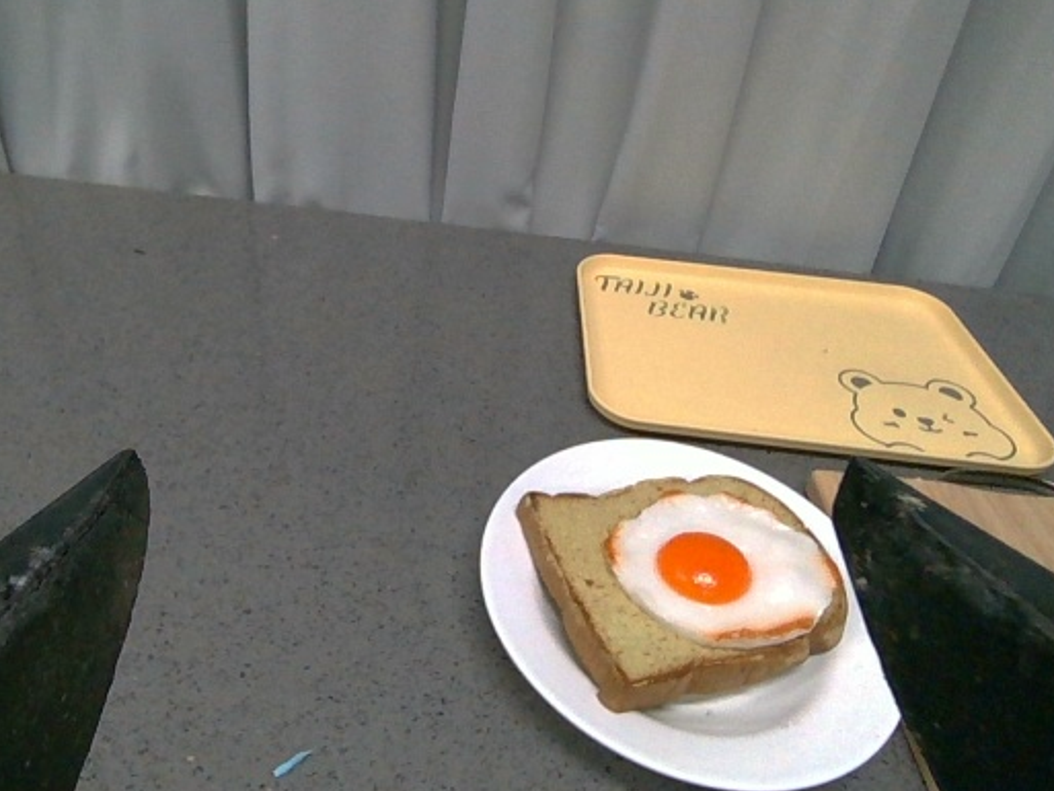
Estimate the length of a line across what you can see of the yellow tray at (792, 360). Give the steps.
True size ≈ 31.2 cm
Opposite edges: (584, 335), (1011, 387)
Size in pixels = √((1011 − 584)² + (387 − 335)²) = 430 px
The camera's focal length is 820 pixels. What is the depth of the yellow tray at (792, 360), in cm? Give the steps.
Distance from the camera = focal length × true size ÷ size in pixels = 820 × 31.2 ÷ 430 = 59.5 cm
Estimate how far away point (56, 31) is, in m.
0.739
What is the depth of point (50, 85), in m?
0.771
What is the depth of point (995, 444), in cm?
55.0
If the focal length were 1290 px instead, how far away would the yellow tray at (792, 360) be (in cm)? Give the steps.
Distance from the camera = focal length × true size ÷ size in pixels = 1290 × 31.2 ÷ 430 = 93.6 cm
